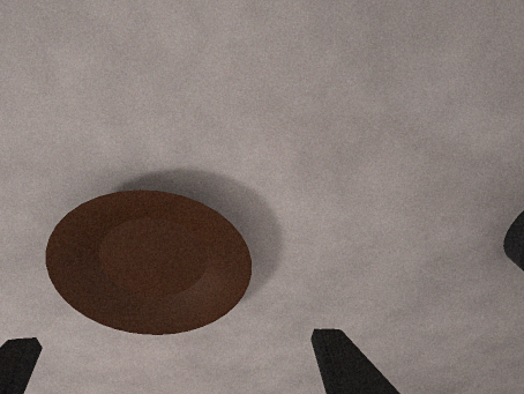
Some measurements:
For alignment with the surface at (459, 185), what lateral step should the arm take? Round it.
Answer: 19 cm to the right
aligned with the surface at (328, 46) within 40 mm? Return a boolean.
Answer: False
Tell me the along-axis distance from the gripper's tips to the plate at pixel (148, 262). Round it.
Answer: About 12 cm
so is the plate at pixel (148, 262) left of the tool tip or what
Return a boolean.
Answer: True
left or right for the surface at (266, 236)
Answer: Right
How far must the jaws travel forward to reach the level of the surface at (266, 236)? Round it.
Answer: About 13 cm
